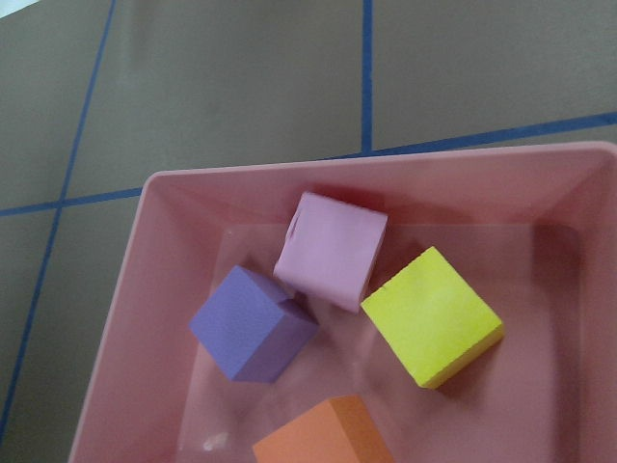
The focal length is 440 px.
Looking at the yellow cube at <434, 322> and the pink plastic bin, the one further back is the pink plastic bin.
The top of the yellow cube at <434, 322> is 6.6 cm above the table.
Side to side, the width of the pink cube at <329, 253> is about 6.8 cm.
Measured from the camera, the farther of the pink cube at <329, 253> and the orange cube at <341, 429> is the pink cube.
